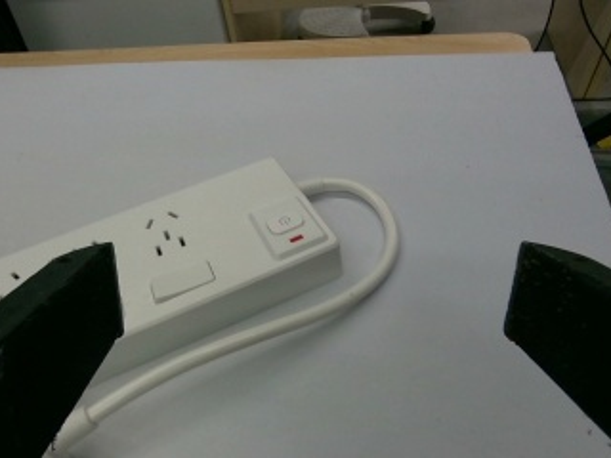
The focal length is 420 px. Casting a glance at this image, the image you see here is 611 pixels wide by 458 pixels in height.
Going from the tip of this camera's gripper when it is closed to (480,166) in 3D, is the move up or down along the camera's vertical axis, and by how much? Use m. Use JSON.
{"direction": "up", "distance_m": 0.045}

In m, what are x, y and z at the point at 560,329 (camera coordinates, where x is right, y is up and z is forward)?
(0.048, -0.019, 0.081)

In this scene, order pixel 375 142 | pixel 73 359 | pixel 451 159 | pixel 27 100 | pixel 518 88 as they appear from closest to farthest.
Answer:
1. pixel 73 359
2. pixel 451 159
3. pixel 375 142
4. pixel 518 88
5. pixel 27 100

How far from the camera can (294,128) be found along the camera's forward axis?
318 mm

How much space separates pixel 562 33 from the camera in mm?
1327

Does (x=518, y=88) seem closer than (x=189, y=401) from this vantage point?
No

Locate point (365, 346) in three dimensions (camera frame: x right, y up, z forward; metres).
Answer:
(0.027, -0.053, 0.188)

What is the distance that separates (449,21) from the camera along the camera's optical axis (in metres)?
1.857

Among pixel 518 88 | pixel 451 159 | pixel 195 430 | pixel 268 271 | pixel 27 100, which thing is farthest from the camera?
pixel 27 100

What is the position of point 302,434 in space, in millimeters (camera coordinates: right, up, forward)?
(-1, -81, 164)

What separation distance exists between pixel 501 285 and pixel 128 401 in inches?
6.89

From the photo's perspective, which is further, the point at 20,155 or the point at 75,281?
the point at 20,155

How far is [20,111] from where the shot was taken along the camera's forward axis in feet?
1.310

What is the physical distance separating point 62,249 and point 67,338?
17.1 cm

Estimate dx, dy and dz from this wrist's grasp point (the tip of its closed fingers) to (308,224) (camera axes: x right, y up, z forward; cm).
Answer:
(0.1, 0.9, 9.5)

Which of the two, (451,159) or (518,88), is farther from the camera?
(518,88)

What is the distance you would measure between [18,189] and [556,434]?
357mm

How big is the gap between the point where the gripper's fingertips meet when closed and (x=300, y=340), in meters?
0.092

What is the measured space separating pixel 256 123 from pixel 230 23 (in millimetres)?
1256

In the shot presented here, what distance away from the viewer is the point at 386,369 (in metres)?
0.180

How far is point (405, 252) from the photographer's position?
224mm

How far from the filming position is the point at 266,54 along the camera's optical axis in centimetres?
46.5

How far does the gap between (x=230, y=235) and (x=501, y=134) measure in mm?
196

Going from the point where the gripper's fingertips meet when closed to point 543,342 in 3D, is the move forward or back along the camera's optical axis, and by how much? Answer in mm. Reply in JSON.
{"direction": "back", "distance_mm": 27}

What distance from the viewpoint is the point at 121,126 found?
351mm

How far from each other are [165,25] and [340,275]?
1518 mm

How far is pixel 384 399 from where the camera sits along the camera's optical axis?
17.1 cm
